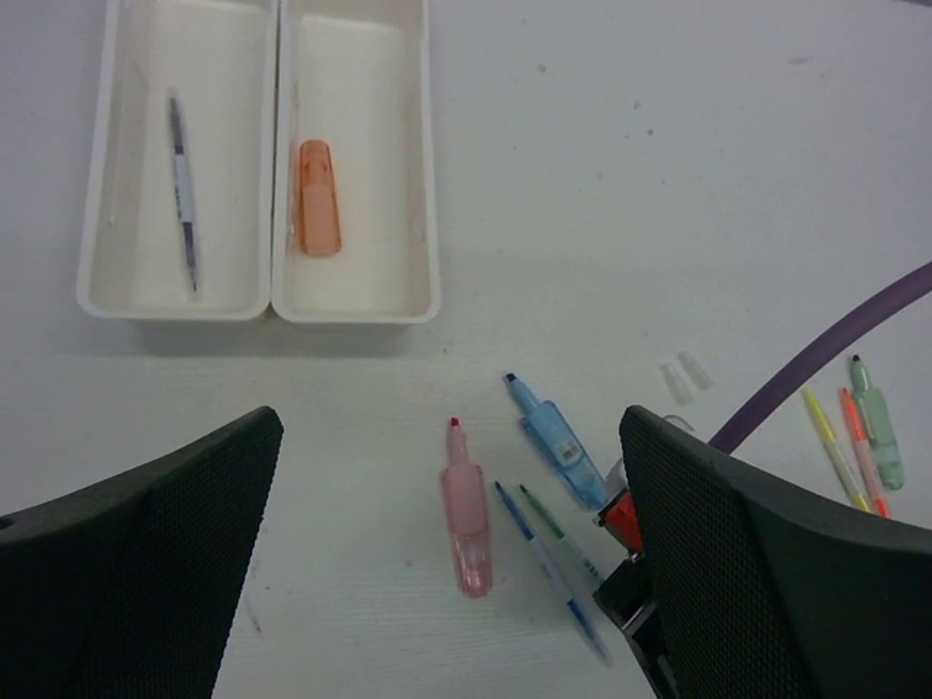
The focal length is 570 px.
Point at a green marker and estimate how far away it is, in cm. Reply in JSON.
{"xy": [871, 404], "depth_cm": 47.3}
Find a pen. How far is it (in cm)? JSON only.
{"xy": [551, 571], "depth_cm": 38.2}
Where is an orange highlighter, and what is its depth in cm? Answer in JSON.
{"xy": [855, 428], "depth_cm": 47.1}
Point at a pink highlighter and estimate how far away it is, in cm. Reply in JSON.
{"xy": [460, 479], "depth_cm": 37.4}
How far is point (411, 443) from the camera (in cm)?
38.3
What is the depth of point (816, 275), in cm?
50.2
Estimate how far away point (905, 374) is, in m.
0.503
